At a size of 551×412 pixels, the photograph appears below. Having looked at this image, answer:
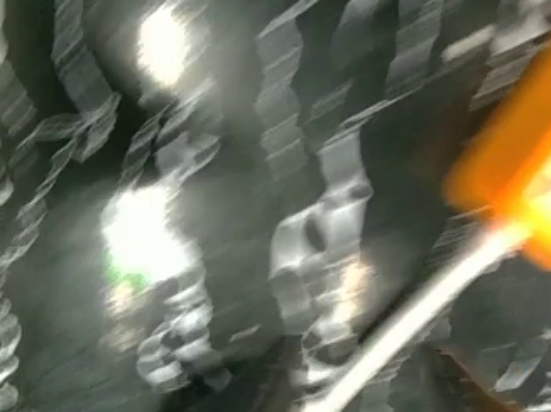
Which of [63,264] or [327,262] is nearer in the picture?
[63,264]

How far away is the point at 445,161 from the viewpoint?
23.3cm

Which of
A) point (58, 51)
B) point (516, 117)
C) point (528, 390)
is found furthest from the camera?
point (528, 390)

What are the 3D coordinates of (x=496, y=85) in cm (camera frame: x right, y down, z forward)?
(7.8, -4.3, 23.0)

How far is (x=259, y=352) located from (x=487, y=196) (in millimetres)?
97

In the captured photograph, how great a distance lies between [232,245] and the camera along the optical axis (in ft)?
0.707

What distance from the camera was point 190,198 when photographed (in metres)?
0.205

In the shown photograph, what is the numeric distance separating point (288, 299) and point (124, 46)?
9.7 centimetres

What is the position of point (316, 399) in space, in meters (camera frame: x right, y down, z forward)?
(0.016, 0.074, 0.248)

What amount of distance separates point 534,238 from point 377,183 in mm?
58

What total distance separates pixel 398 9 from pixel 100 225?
11.1 cm

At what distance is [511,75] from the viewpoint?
231mm

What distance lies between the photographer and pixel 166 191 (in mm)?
202

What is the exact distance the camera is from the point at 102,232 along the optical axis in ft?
0.655

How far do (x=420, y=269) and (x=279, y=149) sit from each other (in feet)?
0.251

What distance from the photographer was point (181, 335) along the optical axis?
8.65 inches

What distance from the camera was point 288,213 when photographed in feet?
0.716

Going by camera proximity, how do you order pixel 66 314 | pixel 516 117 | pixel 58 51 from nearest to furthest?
pixel 58 51, pixel 66 314, pixel 516 117

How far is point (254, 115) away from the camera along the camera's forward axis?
0.668 feet

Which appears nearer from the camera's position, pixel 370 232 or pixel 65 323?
pixel 65 323

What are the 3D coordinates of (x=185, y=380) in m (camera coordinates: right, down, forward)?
(-0.031, 0.060, 0.226)

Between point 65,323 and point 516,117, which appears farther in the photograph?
point 516,117

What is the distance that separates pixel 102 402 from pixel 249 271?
2.51 inches
